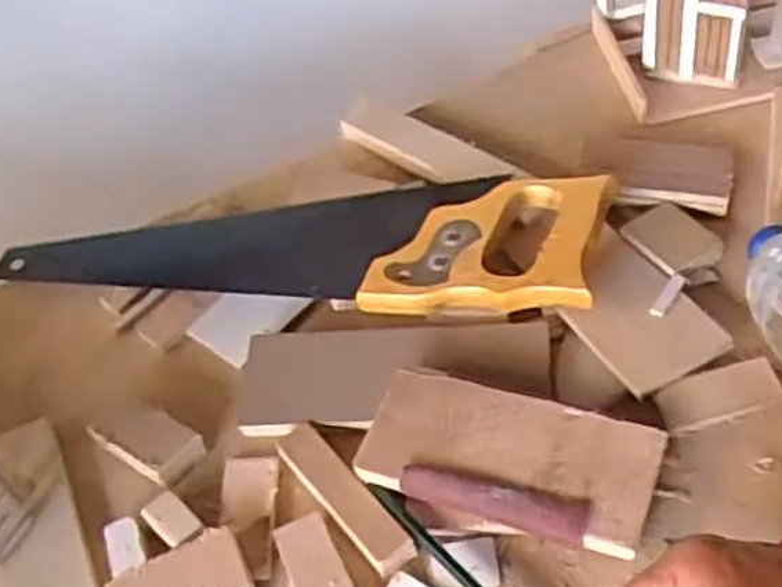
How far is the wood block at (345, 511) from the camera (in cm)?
49.9
